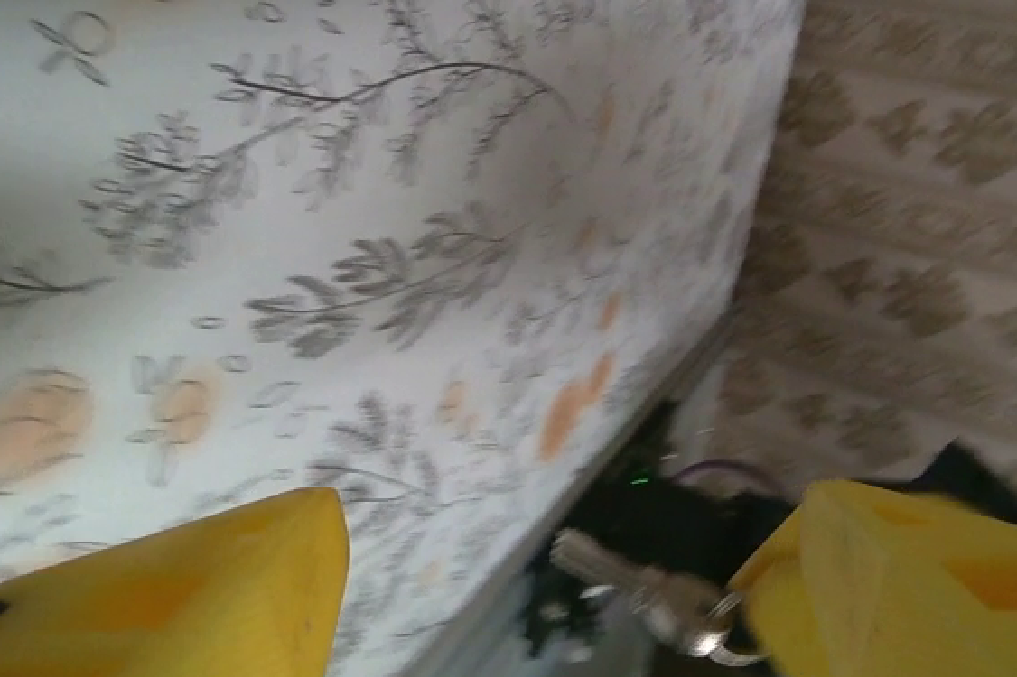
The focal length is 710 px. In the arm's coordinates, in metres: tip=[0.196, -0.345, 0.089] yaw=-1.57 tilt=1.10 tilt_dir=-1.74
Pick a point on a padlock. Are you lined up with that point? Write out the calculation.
Padlock: at (676, 607)
Where the gripper would land if lowered straight down: (187, 348)
Gap right in the picture ~ 0.030 m
Gap up in the picture ~ -0.065 m
Picture right, in the arm's axes = (cos(yaw), sin(yaw)) = (cos(-1.57), sin(-1.57)) = (0.001, -1.000)
Picture up, in the arm's axes = (-sin(yaw), cos(yaw)) = (1.000, 0.001)
Move = gap right * picture right + gap up * picture up = 0.030 * (0.001, -1.000) + (-0.065) * (1.000, 0.001) = (-0.065, -0.030) m
New position = tip + move = (0.196, -0.345) + (-0.065, -0.030) = (0.131, -0.375) m
Length of the move = sqrt((-0.065)**2 + (-0.030)**2) = 0.072 m
Lined up (within 0.02 m)? 0.072 >= 0.02, so no
